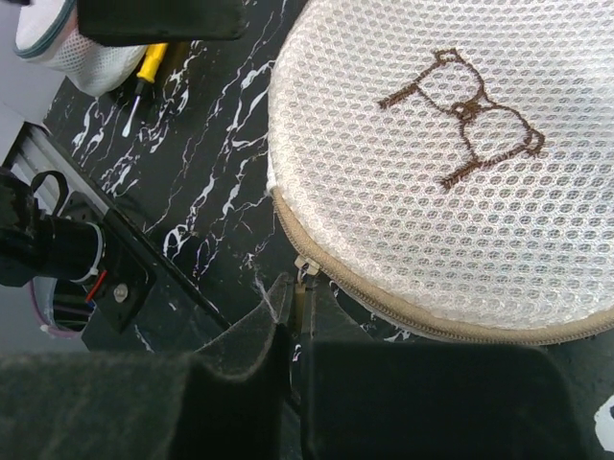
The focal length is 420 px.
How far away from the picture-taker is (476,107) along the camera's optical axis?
147 millimetres

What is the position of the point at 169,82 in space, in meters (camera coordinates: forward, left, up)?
(0.464, 0.151, 0.162)

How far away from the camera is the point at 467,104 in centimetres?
14.8

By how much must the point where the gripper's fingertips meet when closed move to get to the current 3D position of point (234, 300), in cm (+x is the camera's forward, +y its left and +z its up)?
(19.6, 5.7, -3.9)

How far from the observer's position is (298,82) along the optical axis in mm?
158

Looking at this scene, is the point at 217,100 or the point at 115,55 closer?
the point at 217,100

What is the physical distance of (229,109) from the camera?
40.0cm

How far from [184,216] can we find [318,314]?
1.067 ft

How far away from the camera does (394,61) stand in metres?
0.159

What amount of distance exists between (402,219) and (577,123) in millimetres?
69

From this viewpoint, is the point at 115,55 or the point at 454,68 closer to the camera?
the point at 454,68

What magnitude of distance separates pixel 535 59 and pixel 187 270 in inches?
12.58

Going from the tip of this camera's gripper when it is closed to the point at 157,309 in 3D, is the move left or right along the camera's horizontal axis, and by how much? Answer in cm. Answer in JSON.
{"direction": "left", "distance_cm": 13.8}

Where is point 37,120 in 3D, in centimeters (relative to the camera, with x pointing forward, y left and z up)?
(62.5, 39.6, 16.2)

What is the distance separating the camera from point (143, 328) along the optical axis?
0.400 meters

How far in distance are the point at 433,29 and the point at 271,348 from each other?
142 mm

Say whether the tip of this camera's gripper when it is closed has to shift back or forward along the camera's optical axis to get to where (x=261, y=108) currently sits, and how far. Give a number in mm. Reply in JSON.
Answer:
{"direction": "forward", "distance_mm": 228}

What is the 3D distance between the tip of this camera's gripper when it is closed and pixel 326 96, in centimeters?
7.1

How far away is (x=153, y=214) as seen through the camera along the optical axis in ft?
1.408

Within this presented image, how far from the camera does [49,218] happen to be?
1.352 feet

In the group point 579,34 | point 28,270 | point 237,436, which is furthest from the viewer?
point 28,270

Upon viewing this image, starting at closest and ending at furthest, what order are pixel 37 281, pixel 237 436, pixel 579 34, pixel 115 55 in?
pixel 237 436, pixel 579 34, pixel 115 55, pixel 37 281

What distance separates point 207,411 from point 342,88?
137 mm

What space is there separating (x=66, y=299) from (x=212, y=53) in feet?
1.042

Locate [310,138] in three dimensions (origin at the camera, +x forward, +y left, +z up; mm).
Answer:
(151, -1, 33)

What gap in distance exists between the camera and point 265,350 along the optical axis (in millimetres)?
78

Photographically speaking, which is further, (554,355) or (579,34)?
(554,355)
